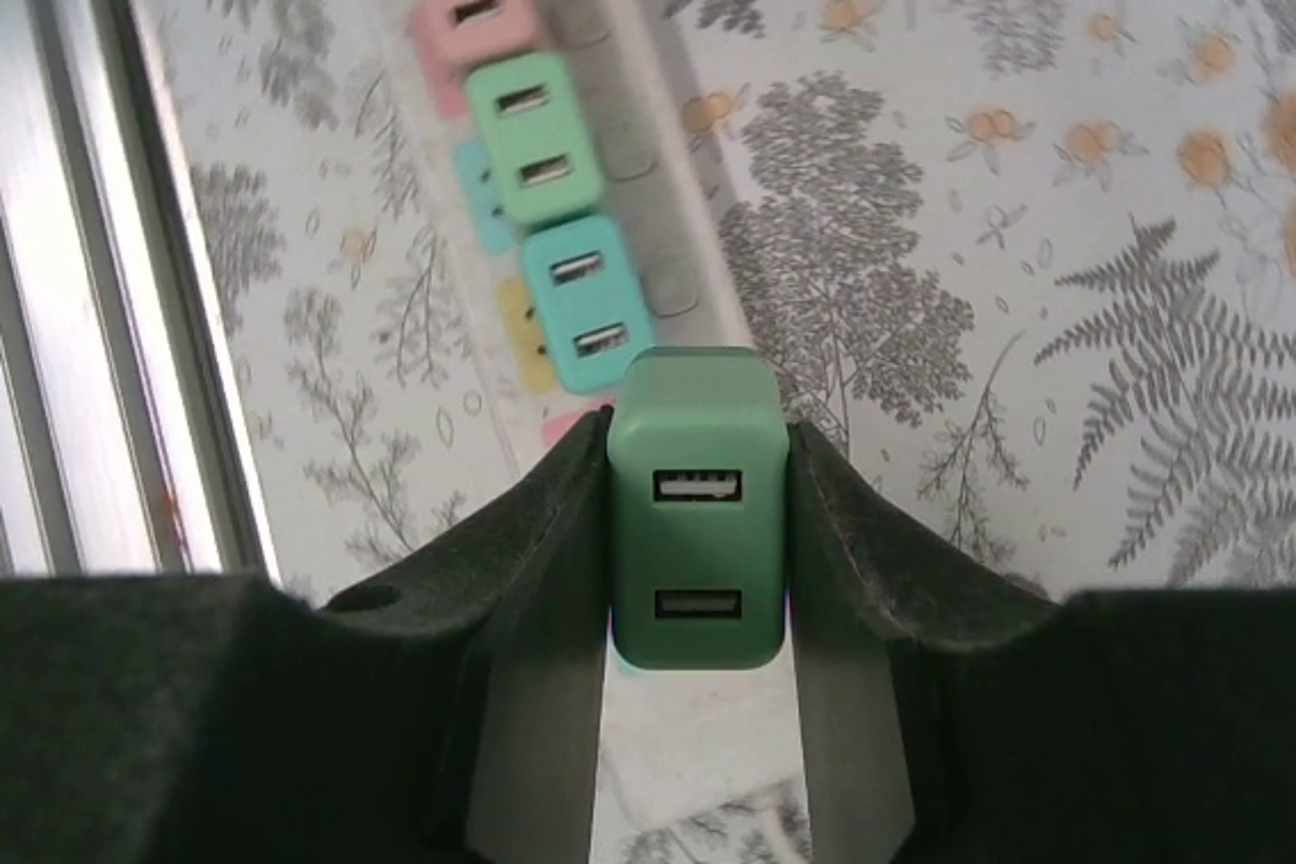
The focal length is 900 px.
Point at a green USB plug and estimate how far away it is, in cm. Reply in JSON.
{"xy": [699, 434], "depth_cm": 12.3}
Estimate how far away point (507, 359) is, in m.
0.254
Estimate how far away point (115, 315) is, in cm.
27.6
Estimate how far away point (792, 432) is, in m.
0.133
